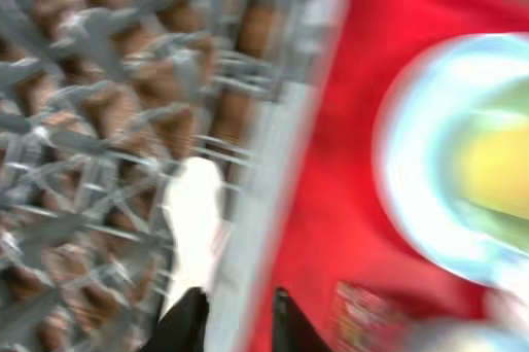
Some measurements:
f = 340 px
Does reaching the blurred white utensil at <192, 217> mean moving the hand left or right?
Left.

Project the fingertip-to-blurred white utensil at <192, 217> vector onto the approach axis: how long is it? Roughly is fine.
113 millimeters.

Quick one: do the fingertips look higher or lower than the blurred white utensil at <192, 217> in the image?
Lower.

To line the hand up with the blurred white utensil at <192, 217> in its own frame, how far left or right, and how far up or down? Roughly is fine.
Left: 29 millimeters, down: 40 millimeters.

